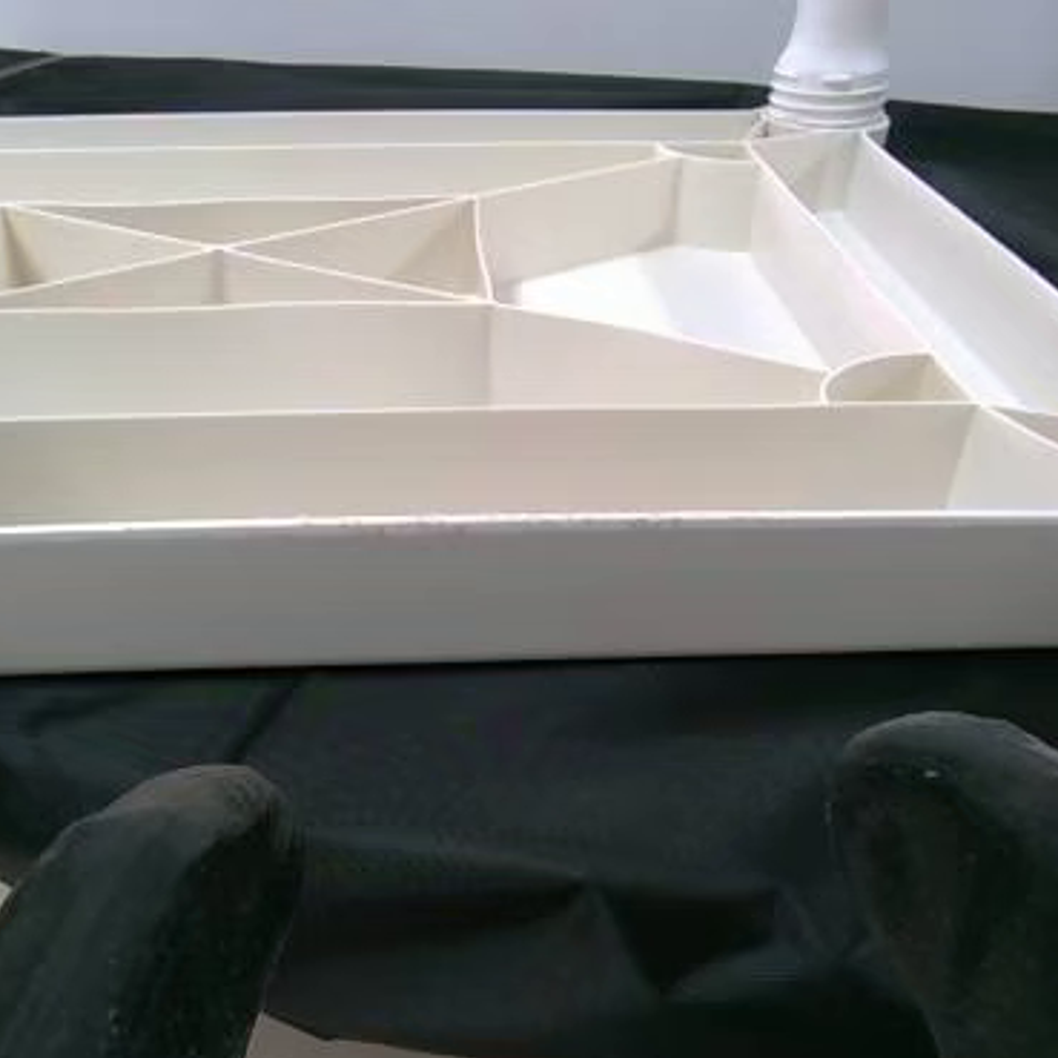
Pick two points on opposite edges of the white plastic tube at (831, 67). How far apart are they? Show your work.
True size ≈ 4.3 cm
Endpoints: (778, 67), (887, 67)
Size in the image = 887 − 778 = 109 px
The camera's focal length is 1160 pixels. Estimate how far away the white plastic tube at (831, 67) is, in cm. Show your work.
Distance = focal length × true size / size in the image = 1160 × 4.3 / 109 = 45.8 cm
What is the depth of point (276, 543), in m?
0.224
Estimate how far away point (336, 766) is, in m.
0.221
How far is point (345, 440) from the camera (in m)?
0.249
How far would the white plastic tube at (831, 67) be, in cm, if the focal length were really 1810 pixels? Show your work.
Distance = focal length × true size / size in the image = 1810 × 4.3 / 109 = 71.4 cm
